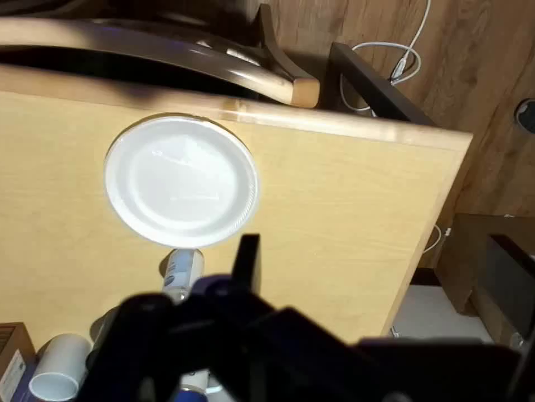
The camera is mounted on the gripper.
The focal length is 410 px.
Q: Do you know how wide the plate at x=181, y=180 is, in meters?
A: 0.222 m.
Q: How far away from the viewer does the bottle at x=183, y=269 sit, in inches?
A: 24.6 in.
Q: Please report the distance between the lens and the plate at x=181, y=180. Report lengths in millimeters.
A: 607 mm.
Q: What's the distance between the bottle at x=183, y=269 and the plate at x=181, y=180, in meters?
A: 0.138 m.
